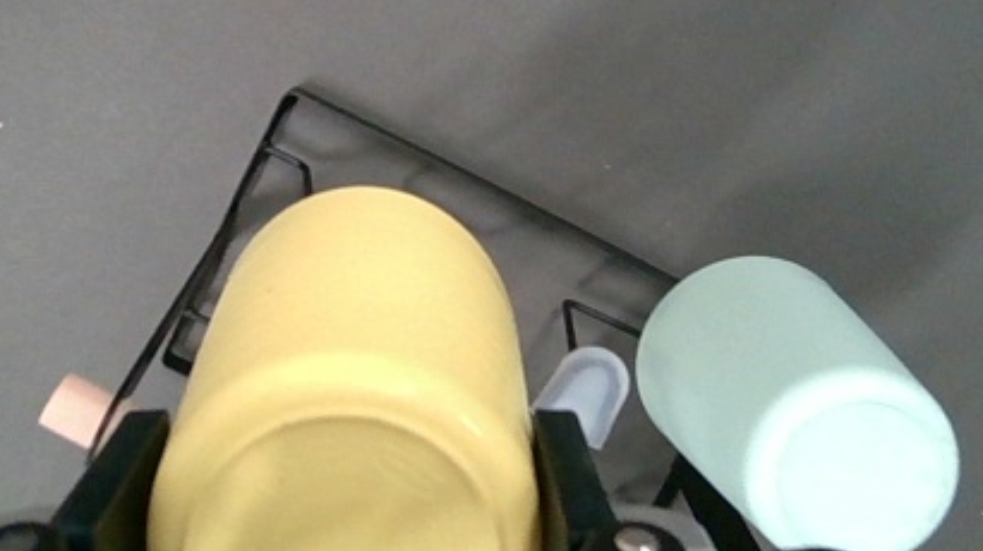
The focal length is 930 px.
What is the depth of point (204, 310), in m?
0.399
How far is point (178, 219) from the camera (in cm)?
39.2
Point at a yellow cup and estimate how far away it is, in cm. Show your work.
Position in the image: (346, 530)
Opposite edges: (169, 449), (528, 449)
Span in the image = 528 - 169 = 359 px
Physical span ≈ 5.5 cm
Distance = focal length * physical span / span in the image = 930 * 5.5 / 359 = 14.2 cm
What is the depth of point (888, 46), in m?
0.379
